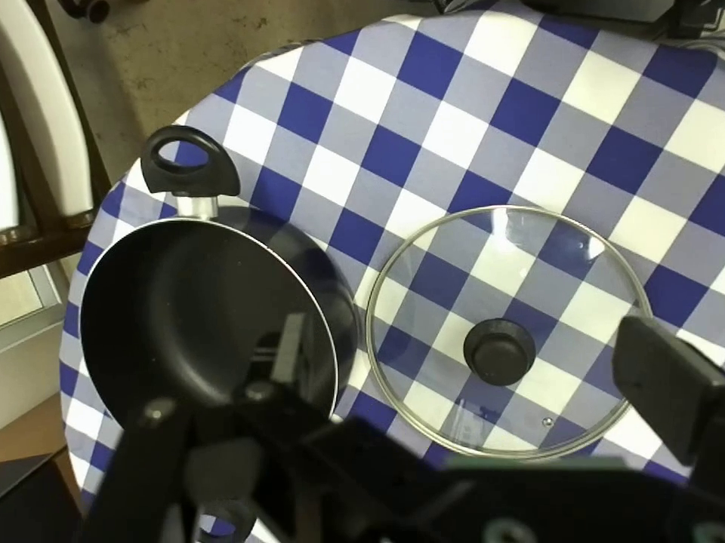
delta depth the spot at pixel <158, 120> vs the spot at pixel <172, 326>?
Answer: approximately 72.2 cm
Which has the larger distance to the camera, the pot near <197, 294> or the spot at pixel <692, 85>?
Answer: the pot near <197, 294>
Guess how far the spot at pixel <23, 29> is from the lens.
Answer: approximately 89.3 cm
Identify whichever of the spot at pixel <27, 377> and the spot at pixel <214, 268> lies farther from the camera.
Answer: the spot at pixel <27, 377>
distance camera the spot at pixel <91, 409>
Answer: approximately 65.3 cm
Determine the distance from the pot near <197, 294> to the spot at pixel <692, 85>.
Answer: approximately 48.1 cm
